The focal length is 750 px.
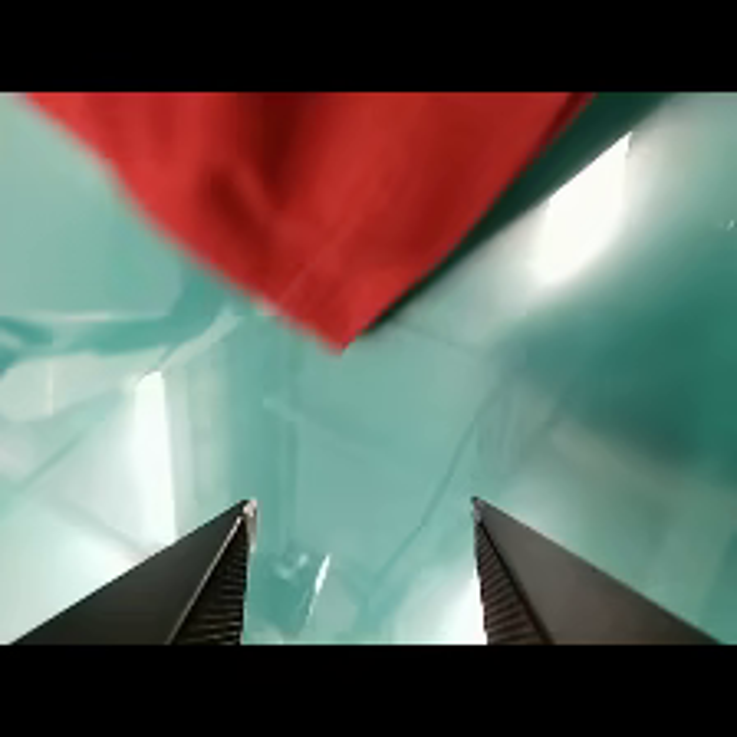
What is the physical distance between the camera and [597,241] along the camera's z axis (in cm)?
16.8

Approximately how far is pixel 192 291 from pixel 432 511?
109mm

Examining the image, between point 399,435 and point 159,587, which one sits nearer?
point 159,587

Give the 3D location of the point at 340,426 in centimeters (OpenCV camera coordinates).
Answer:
(0.7, 0.5, 24.1)

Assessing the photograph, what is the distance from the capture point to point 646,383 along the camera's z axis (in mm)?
175

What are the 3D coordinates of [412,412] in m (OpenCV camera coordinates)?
(0.027, 0.001, 0.220)

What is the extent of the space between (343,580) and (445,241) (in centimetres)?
13.8

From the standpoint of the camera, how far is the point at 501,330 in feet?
0.628

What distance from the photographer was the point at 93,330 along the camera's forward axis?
302 mm

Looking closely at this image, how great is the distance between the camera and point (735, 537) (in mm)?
178

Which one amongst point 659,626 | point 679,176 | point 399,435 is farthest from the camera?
point 399,435

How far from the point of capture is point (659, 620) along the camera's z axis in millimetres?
107

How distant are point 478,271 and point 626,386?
0.045 metres

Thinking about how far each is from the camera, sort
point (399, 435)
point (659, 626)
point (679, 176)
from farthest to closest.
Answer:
1. point (399, 435)
2. point (679, 176)
3. point (659, 626)

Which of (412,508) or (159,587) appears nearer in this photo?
(159,587)

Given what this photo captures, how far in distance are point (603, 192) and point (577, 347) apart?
0.120 ft

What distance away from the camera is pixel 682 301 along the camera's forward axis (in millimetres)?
162

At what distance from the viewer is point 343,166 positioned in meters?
0.183

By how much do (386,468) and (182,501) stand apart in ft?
0.371

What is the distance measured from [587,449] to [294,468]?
0.348ft

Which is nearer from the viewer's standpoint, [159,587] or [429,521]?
[159,587]

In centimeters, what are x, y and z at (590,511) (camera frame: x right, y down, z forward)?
(7.1, 2.7, 19.8)

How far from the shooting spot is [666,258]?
16.1 centimetres
